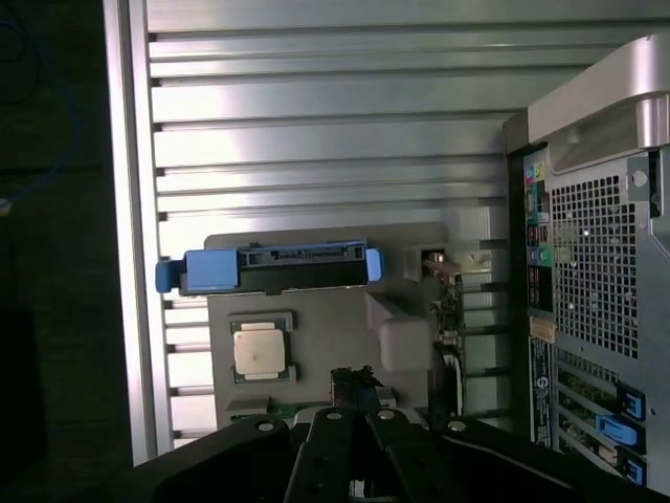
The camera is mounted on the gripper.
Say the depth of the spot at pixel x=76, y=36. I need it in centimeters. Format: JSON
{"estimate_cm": 117.1}
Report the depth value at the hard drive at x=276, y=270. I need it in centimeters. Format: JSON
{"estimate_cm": 21.9}
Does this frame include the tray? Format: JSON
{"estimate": true}
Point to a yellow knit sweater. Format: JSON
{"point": null}
